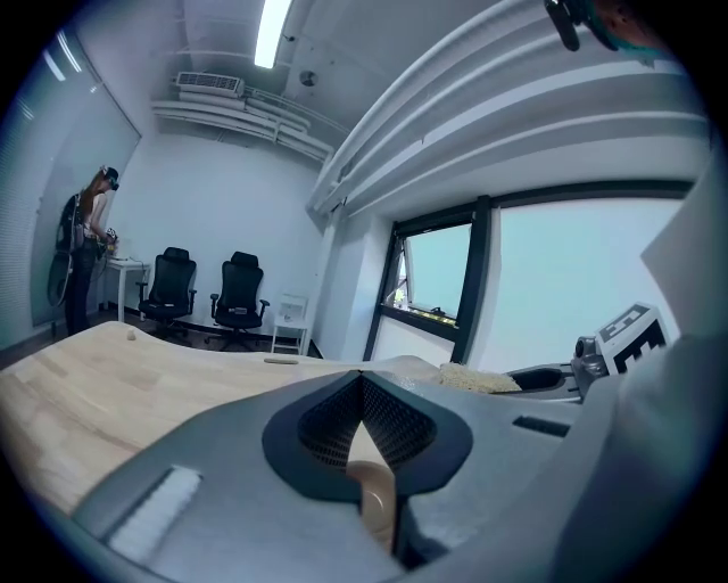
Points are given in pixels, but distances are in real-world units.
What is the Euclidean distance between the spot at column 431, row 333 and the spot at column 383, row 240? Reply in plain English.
1.02 m
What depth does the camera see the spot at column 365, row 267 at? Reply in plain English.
Roughly 1.65 m from the viewpoint.
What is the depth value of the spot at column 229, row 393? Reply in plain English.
Its depth is about 0.30 m.
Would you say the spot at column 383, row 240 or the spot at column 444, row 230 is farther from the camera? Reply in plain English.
Probably the spot at column 383, row 240.
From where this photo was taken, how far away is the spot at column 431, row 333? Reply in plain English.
The camera is 1.15 m from the spot at column 431, row 333.
